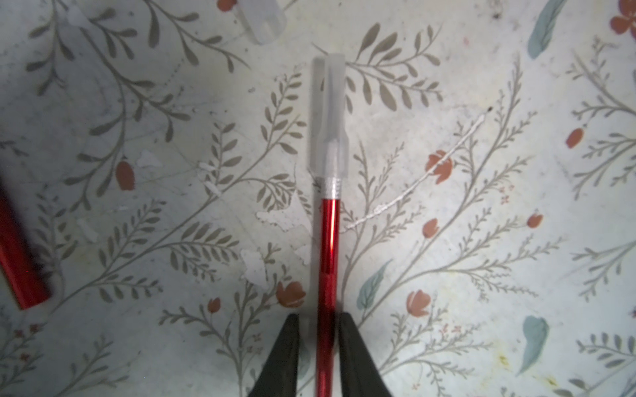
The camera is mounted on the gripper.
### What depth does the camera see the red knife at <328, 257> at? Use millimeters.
87

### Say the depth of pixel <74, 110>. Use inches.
3.3

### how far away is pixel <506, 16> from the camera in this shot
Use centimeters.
8.9

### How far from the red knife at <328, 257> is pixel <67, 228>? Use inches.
4.1

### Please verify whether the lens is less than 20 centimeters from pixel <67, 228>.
yes

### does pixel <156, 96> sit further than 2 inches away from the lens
yes

